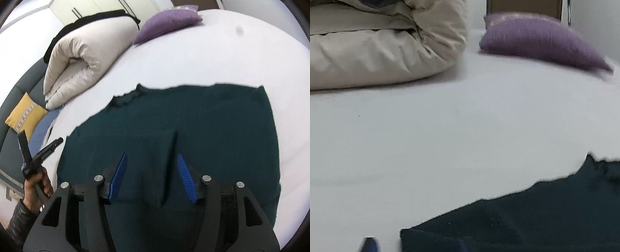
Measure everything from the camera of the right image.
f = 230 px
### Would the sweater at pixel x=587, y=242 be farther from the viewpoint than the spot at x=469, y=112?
no

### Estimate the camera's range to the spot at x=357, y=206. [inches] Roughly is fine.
7

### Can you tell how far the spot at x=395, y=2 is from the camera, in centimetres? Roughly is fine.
40

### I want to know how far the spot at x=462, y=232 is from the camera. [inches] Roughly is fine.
6

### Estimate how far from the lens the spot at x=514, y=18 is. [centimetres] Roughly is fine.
70

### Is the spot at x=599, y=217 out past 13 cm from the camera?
yes

